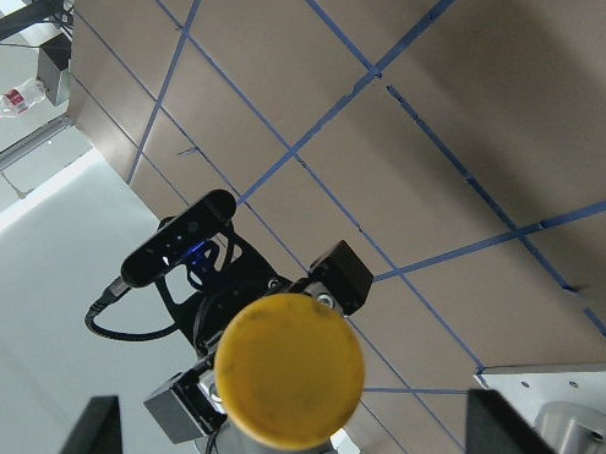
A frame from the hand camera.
Prompt: is the cap at (288,366) over 75mm wide
Response: no

